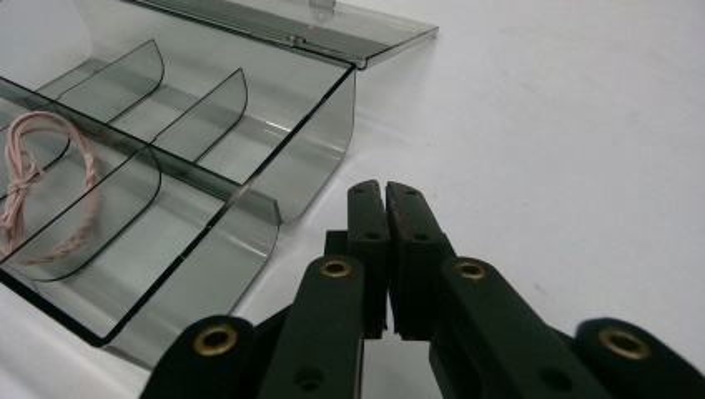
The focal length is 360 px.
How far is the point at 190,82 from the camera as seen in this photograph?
0.203 metres

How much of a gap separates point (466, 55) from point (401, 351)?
0.188 m

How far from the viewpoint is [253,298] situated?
0.425 feet

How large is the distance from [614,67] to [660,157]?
3.11 inches

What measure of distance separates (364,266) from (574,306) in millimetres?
95

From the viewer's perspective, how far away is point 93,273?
0.440 ft

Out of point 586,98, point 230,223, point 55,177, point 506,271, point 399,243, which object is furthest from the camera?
point 586,98

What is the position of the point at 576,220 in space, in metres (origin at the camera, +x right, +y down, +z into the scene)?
(0.096, 0.008, 0.152)

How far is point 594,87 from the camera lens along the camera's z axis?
21.0 centimetres

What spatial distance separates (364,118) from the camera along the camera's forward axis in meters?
0.190

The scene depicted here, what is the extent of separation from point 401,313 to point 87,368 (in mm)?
106

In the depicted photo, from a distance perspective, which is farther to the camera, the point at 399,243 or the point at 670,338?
the point at 670,338

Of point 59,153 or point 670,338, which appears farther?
point 59,153

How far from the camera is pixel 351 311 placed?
0.060m

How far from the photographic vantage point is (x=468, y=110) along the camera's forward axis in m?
0.196

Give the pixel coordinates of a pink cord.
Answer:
[39, 188]

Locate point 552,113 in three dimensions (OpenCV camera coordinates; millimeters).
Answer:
(109, -47, 194)

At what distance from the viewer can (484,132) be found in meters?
0.185
